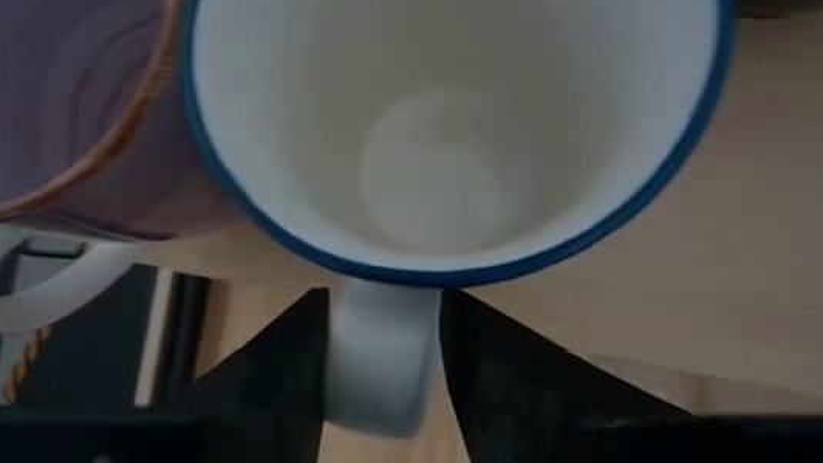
- Is the gripper pointing at the lilac mug @ (5, 84) tightly enough, meaning within 5 centimetres? (yes/no)
- no
- How far is it, along the gripper's heading, from the fingertips to the lilac mug @ (5, 84)?
- 4.7 centimetres
